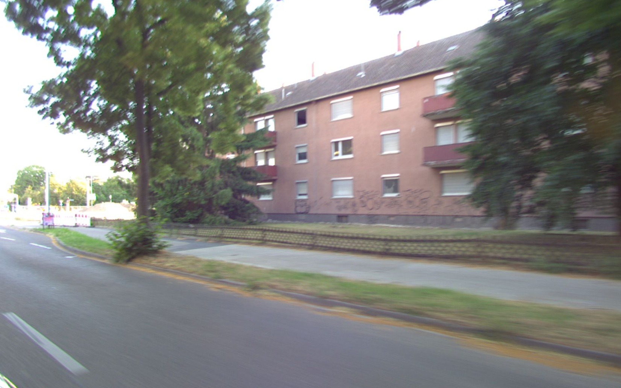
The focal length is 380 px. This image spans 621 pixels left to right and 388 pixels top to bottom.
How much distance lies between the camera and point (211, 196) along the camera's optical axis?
24.4 metres

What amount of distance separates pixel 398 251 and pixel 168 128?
8.32 m

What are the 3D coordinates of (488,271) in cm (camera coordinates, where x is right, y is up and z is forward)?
(364, -154, 767)

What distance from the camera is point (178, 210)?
26.1 m

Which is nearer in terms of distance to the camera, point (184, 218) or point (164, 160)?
point (164, 160)

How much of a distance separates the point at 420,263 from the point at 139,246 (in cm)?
786

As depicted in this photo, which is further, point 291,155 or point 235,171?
point 291,155

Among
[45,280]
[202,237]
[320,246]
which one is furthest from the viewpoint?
[202,237]

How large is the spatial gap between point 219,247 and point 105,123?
17.7 ft

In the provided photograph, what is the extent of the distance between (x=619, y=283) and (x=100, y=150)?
13.3m

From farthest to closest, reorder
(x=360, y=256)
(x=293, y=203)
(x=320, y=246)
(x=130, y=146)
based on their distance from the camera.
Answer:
(x=293, y=203) → (x=130, y=146) → (x=320, y=246) → (x=360, y=256)

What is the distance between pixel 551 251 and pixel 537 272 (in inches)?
90.7

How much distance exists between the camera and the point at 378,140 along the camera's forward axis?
24.9 meters

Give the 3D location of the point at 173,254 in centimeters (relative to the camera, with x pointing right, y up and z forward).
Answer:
(-416, -179, 1134)

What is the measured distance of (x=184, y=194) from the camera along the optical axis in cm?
2358

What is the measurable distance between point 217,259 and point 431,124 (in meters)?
16.6

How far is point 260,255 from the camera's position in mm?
11128

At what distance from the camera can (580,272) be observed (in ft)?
23.8

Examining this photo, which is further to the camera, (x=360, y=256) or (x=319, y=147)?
(x=319, y=147)

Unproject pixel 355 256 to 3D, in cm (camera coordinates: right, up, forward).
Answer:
(123, -167, 1025)

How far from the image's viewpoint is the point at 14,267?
1023cm

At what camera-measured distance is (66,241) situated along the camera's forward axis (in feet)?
59.6

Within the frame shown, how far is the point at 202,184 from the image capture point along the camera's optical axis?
87.4ft
